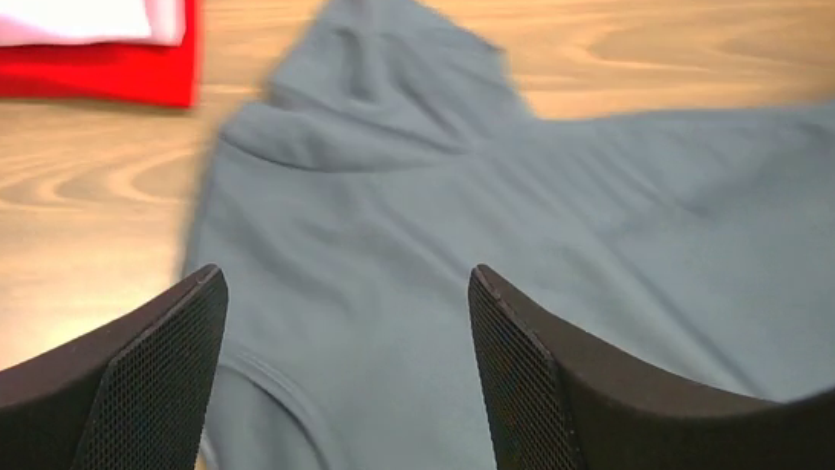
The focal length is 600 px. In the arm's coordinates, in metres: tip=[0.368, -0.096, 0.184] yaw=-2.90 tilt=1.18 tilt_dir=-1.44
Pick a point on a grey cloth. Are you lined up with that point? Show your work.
Grey cloth: pixel (390, 167)
Going straight down, the gripper lands at: (275, 332)
Offset right in the picture: about 0.061 m
Offset up in the picture: about 0.093 m
Picture right, in the arm's axes = (cos(yaw), sin(yaw)) = (cos(-2.90), sin(-2.90)) = (-0.971, -0.239)
Picture up, in the arm's axes = (-sin(yaw), cos(yaw)) = (0.239, -0.971)
Move = offset right * picture right + offset up * picture up = 0.061 * (-0.971, -0.239) + 0.093 * (0.239, -0.971) = (-0.037, -0.105) m
Goal = tip + move = (0.368, -0.096) + (-0.037, -0.105) = (0.331, -0.201) m
Distance to move = sqrt((-0.037)^2 + (-0.105)^2) = 0.111 m
Lined up (within 0.02 m)? 0.111 >= 0.02, so no
